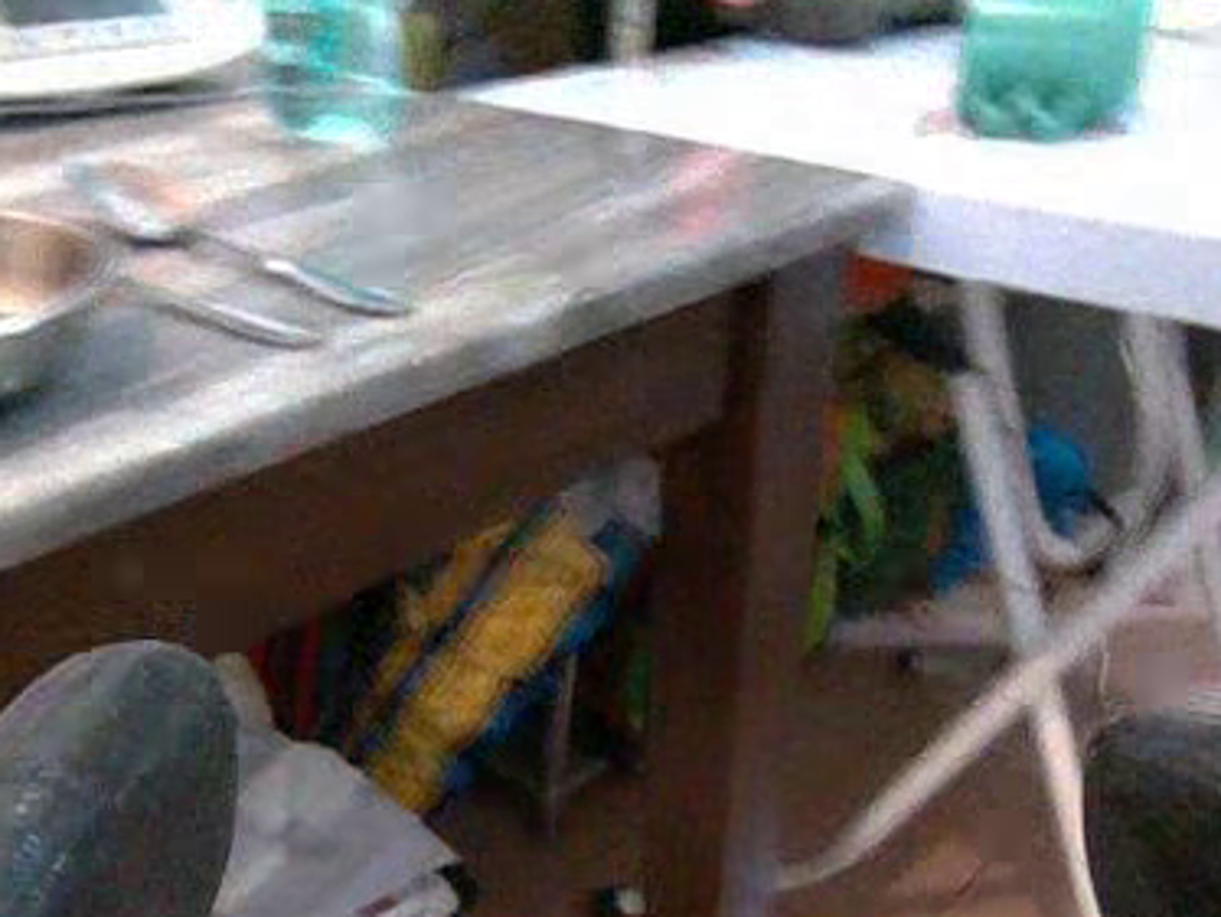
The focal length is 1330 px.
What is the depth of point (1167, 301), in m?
0.56
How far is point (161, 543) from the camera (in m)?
0.38
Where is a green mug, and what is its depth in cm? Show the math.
Location: (1059, 31)
Endpoints: (966, 41), (1144, 60)
Size in pixels = √((1144 - 966)² + (60 - 41)²) = 179 px
Actual size ≈ 9.2 cm
Depth = focal length · actual size / size in pixels = 1330 · 9.2 / 179 = 68.4 cm
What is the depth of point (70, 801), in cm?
7.3
